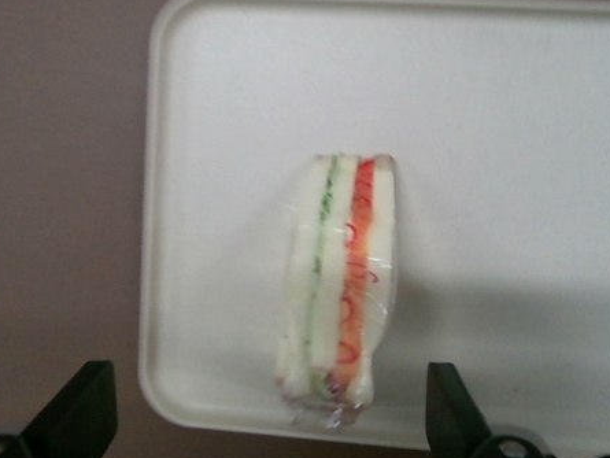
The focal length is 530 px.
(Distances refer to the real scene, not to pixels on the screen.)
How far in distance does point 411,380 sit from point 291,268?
0.122 m

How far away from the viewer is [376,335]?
24.1cm

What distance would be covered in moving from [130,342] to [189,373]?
0.142ft

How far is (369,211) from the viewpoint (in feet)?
0.918

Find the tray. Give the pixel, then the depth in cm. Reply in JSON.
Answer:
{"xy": [557, 137], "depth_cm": 30.0}

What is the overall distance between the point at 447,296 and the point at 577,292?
7.5 cm

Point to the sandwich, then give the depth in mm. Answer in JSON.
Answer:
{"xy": [339, 290], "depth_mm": 250}

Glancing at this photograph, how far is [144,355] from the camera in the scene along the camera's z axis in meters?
0.334

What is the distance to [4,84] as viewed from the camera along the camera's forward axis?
1.096ft

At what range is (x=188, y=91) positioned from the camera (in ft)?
1.050

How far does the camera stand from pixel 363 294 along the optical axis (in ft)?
0.821

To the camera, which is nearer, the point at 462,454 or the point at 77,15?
the point at 462,454

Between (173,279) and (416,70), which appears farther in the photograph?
(173,279)

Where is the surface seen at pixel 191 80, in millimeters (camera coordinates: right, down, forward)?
(-69, -90, 319)

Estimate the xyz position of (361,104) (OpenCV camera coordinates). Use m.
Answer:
(0.033, -0.073, 0.310)

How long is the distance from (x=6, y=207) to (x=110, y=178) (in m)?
0.073

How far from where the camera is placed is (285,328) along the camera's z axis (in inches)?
9.42

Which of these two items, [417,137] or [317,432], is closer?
[417,137]

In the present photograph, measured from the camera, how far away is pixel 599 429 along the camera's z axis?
317 mm
